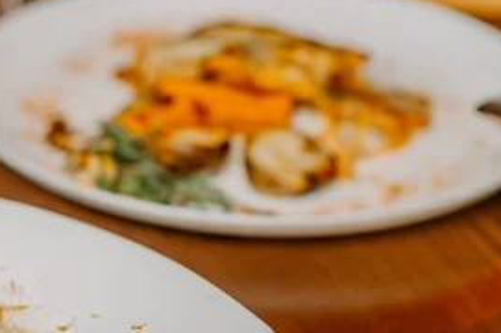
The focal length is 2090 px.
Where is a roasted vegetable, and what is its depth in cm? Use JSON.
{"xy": [287, 163], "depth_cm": 101.9}
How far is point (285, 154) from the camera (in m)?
1.024
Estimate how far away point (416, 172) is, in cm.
105.1
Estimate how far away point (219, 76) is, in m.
1.100
